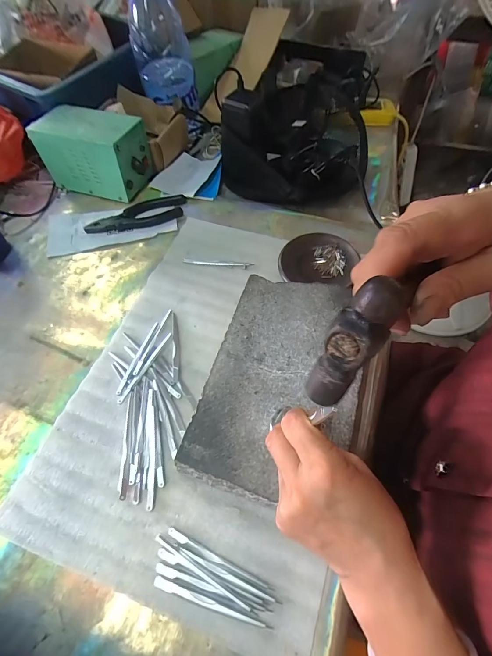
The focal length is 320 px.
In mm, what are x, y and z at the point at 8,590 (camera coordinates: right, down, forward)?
(-219, 242, 292)

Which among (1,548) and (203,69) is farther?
(203,69)

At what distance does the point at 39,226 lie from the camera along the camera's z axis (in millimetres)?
548

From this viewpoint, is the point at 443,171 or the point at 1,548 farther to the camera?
the point at 443,171

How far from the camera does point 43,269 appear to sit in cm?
49.3

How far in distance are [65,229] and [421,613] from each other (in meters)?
0.631

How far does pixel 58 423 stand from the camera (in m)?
0.366

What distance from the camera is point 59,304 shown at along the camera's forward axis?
45.8cm

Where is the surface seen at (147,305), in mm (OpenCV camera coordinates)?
(-138, -31, 445)

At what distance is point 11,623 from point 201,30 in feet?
3.340

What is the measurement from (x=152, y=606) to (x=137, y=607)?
13 millimetres

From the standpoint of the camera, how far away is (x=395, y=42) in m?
0.673

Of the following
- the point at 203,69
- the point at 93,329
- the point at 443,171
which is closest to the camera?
the point at 93,329

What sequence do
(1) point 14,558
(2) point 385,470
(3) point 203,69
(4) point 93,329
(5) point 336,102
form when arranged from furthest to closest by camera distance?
(3) point 203,69, (5) point 336,102, (4) point 93,329, (2) point 385,470, (1) point 14,558

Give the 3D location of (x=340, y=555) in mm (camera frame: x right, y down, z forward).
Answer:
(59, 143, 199)

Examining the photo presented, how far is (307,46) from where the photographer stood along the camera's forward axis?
71.6 centimetres

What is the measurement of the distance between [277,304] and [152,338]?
0.553ft

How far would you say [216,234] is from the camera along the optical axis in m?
0.505

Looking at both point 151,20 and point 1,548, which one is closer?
point 1,548

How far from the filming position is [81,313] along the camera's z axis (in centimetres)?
44.7

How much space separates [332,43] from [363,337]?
84.4cm

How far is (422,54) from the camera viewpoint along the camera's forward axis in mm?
701

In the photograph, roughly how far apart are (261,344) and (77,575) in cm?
27.9
